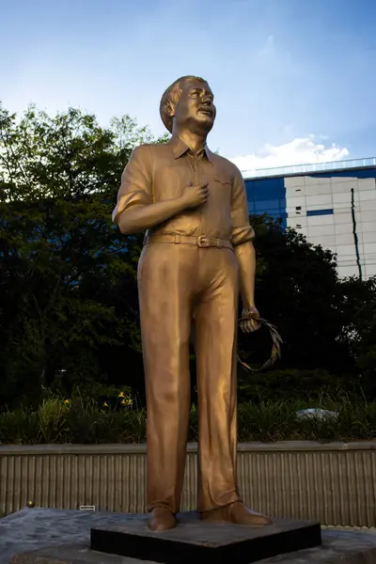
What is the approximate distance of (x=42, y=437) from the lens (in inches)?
352

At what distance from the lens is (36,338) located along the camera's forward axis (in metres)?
19.9

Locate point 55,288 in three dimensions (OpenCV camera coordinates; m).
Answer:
(-4.11, 0.19, 20.34)

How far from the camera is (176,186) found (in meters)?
4.24

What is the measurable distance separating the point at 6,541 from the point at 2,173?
61.7 feet

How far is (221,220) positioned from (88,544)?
2.17 m

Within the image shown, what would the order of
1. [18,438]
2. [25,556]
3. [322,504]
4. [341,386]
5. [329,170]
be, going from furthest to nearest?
[329,170] → [341,386] → [18,438] → [322,504] → [25,556]

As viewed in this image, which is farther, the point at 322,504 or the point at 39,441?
the point at 39,441

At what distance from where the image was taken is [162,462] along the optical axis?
12.9 ft

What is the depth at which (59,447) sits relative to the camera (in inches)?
312

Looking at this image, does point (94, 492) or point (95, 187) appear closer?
point (94, 492)

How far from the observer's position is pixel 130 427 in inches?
368

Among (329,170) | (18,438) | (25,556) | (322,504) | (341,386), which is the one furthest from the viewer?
(329,170)

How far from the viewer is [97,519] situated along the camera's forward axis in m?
4.79

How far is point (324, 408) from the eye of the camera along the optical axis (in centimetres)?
955

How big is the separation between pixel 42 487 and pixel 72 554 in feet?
14.5

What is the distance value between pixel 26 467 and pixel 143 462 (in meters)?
1.42

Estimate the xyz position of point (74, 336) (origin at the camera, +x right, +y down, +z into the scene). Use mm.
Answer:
(-3404, 1624, 19641)

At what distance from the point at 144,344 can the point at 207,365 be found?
425mm

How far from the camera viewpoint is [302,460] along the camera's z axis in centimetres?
754

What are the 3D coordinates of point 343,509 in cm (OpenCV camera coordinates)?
(174, 254, 731)

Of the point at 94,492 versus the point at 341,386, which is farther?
the point at 341,386

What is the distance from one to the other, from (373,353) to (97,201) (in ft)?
33.8
